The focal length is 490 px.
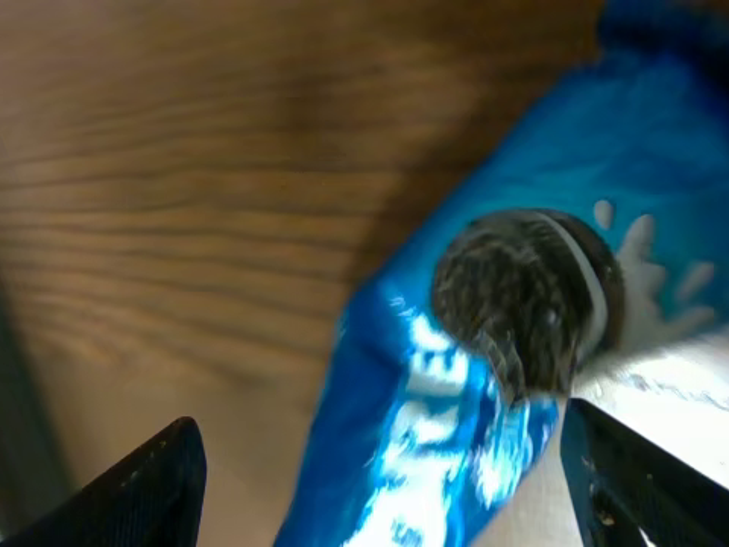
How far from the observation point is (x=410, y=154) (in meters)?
0.12

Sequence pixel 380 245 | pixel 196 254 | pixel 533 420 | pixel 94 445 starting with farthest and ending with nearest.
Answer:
1. pixel 94 445
2. pixel 196 254
3. pixel 380 245
4. pixel 533 420

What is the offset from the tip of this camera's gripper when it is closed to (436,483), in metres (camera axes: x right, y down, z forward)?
(0.016, 0.015, 0.022)

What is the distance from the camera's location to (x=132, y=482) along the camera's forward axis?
0.07m

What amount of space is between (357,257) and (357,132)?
3.4cm

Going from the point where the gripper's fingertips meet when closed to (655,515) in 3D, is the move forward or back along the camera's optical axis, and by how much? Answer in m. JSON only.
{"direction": "back", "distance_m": 0.028}

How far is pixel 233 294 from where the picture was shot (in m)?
0.17

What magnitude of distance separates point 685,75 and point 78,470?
34.2 centimetres

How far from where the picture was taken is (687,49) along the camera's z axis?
85mm

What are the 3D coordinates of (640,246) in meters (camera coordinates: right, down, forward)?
(0.056, -0.005, 0.099)

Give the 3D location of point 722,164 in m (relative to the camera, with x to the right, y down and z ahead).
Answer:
(0.065, -0.020, 0.087)

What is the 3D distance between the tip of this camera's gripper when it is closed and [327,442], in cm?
3.1

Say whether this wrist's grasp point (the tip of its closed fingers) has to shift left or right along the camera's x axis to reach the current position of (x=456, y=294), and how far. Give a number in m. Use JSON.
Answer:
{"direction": "right", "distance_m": 0.018}

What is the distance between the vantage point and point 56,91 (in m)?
0.18

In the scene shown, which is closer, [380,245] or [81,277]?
[380,245]

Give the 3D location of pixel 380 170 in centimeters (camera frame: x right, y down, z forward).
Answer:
(0.4, -2.6, 12.6)

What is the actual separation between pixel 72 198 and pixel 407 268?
0.529 feet

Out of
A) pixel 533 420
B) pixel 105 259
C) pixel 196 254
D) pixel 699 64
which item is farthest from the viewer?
pixel 105 259

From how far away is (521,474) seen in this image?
4.55 inches

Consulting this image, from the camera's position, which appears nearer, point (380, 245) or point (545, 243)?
point (545, 243)

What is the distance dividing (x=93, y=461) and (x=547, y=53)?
300 mm

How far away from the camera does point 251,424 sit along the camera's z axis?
190 mm

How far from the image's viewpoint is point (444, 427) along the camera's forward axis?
0.371 feet

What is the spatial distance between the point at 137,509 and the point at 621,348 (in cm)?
9.9

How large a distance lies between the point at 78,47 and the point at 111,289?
0.308 feet

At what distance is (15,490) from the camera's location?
27.5 cm

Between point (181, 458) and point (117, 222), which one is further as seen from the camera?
point (117, 222)
